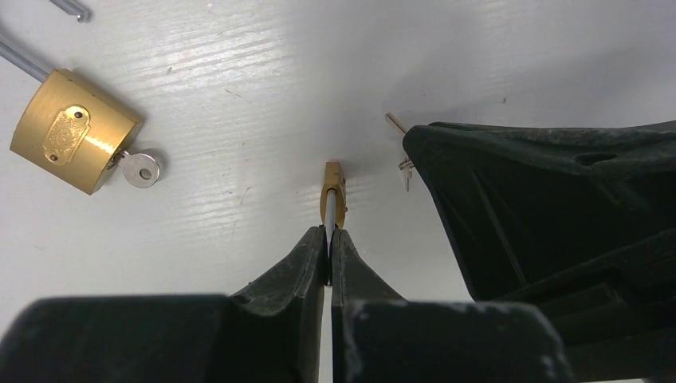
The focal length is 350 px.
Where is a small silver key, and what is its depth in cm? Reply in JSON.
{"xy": [139, 165], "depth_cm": 17.9}
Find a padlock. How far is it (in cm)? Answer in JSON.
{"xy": [76, 131], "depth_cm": 16.0}
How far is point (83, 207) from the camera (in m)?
0.191
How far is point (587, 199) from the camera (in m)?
0.090
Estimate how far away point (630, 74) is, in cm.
18.6
